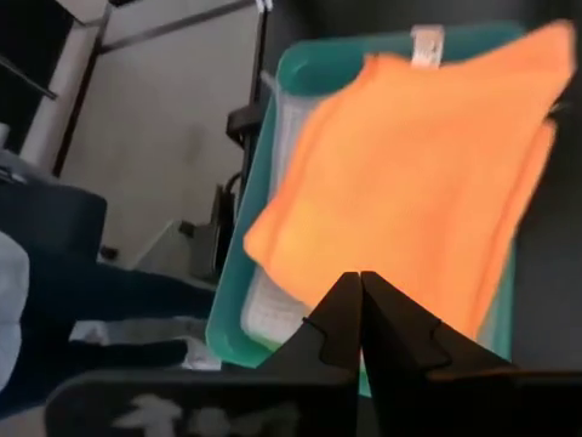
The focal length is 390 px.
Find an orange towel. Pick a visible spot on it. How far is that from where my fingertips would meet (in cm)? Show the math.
Where the fingertips would meet: at (356, 287), depth ≈ 10.9 cm
Orange towel: at (403, 198), depth ≈ 24.8 cm
Forward = object depth − fingertip depth = 24.8 − 10.9 = 13.9 cm
Right of the fingertips ≈ 4.3 cm
Down from the fingertips ≈ -3.2 cm
Distance = √(forward² + right² + down²) = √(13.9² + 4.3² + (-3.2)²) = 14.9 cm
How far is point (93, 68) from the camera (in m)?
2.143
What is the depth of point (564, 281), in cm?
26.1
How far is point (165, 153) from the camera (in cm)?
167.9
